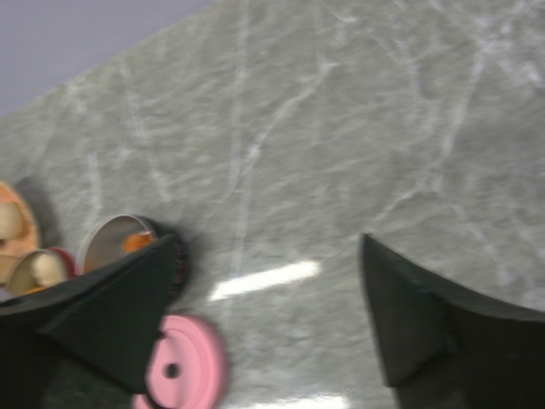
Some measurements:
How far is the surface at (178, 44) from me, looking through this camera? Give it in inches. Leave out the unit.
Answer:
20.5
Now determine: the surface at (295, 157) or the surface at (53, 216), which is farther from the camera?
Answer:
surface at (53, 216)
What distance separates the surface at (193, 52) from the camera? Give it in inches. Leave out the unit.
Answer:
19.9
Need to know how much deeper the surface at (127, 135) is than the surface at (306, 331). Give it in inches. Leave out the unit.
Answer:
6.3
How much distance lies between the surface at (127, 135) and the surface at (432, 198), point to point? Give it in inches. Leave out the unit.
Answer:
17.3
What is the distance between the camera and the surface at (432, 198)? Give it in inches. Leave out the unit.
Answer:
13.4
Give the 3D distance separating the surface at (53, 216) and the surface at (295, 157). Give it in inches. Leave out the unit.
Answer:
16.2
